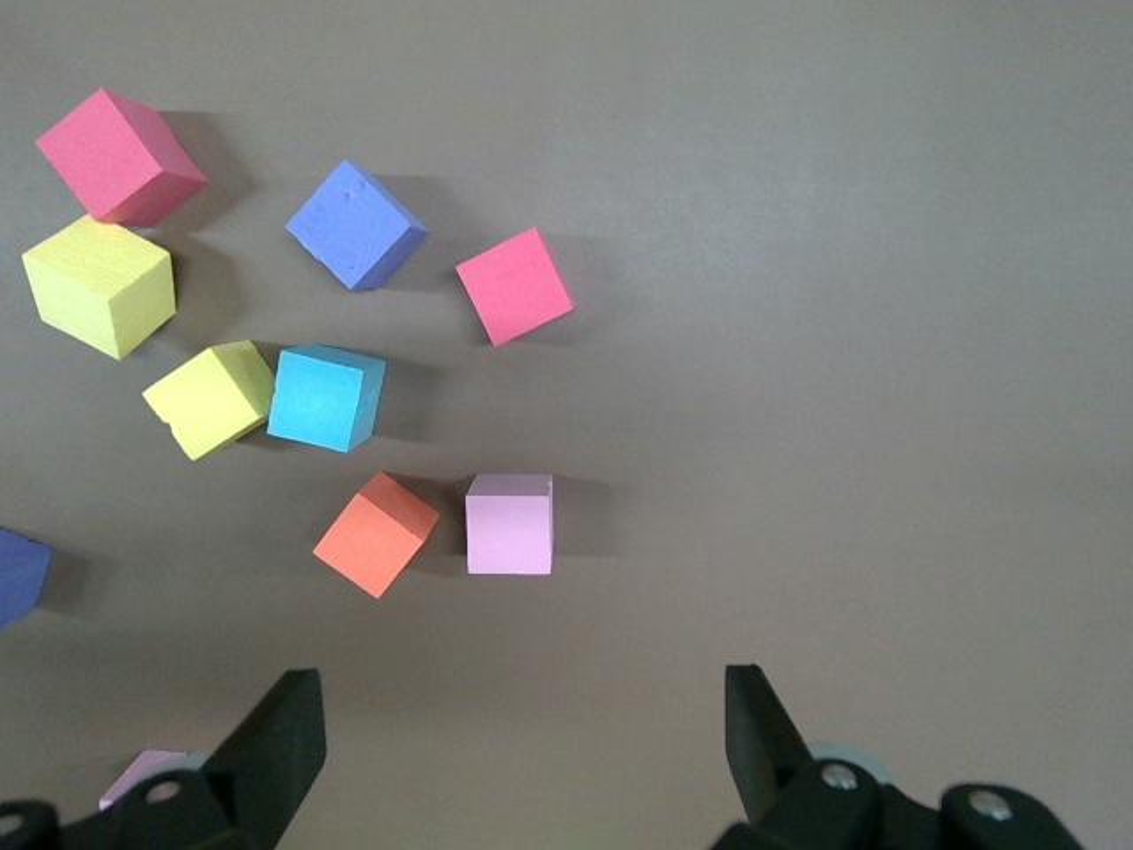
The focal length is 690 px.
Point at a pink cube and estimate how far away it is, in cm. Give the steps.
Pixel: (510, 525)
Edge pixels: (466, 525), (553, 525)
Span in pixels = 553 - 466 = 87 px
Real span ≈ 6.1 cm
Distance = focal length · real span / span in pixels = 690 · 6.1 / 87 = 48.4 cm
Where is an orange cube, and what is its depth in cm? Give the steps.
Pixel: (376, 533)
Edge pixels: (346, 576), (408, 493)
Span in pixels = √((408 - 346)² + (576 - 493)²) = 104 px
Real span ≈ 7.6 cm
Distance = focal length · real span / span in pixels = 690 · 7.6 / 104 = 50.4 cm
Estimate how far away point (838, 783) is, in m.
0.102
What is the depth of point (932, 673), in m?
0.568
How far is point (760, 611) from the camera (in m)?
0.560
